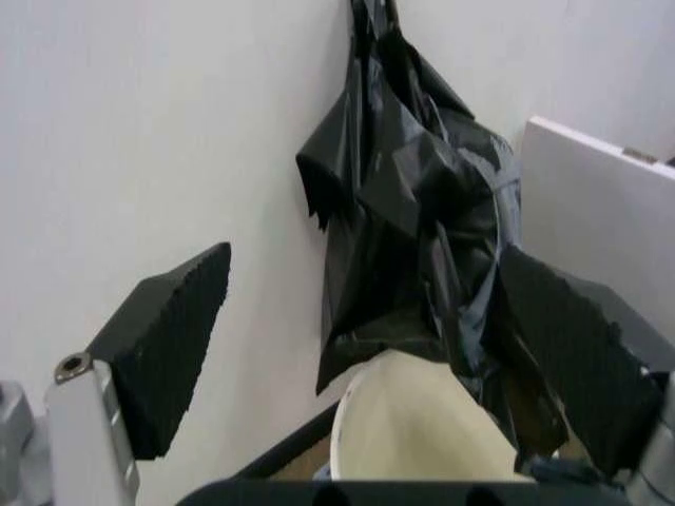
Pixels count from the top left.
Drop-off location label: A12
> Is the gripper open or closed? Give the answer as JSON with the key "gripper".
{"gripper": "open"}
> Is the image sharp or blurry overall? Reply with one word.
Blurry
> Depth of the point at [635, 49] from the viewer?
Around 0.797 m
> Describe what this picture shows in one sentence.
A gripper with black ridged fingers is held open in front of a crumpled black plastic bag, with a cream-coloured rounded object below it and a pale wall behind.
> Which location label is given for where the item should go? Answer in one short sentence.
The item should go to A12.
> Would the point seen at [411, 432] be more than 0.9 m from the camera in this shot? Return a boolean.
False
